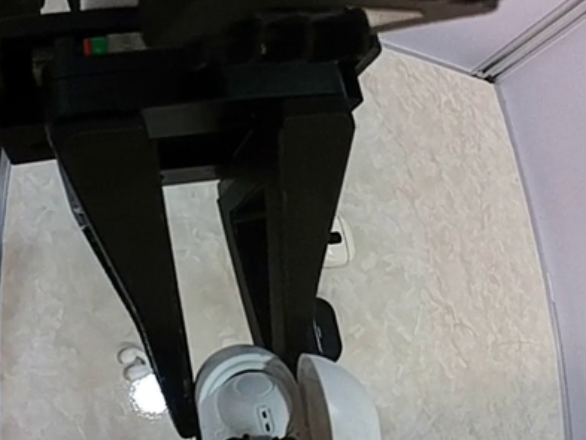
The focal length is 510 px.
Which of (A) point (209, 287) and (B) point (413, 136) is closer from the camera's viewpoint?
(A) point (209, 287)

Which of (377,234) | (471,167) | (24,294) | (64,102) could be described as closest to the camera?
(64,102)

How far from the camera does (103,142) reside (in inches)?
3.85

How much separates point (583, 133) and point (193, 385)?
76.2cm

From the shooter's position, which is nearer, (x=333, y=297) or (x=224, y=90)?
(x=224, y=90)

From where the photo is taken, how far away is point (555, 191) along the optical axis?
0.735 meters

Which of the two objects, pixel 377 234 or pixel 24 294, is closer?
pixel 24 294

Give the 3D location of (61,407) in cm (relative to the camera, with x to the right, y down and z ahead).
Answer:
(-17.9, 15.1, 35.4)

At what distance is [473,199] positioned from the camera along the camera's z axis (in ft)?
2.210

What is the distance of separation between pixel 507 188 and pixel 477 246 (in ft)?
0.456

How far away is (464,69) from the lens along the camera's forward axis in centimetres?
84.8

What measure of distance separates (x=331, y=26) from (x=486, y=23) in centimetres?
78.3

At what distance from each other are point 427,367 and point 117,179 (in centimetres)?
51.1

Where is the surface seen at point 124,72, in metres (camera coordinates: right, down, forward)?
(-0.035, -0.031, 0.100)

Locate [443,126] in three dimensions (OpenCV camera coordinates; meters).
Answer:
(0.215, -0.131, 0.694)

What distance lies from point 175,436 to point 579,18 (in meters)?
0.800

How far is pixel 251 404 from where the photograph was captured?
0.329 feet

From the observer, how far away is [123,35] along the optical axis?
10.2cm

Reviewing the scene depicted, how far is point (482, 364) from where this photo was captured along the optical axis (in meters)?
0.587

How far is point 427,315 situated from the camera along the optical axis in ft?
1.856

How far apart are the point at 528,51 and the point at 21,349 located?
84.0 cm

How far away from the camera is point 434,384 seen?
54.0 cm

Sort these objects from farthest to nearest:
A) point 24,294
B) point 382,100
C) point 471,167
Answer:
point 471,167 > point 382,100 > point 24,294
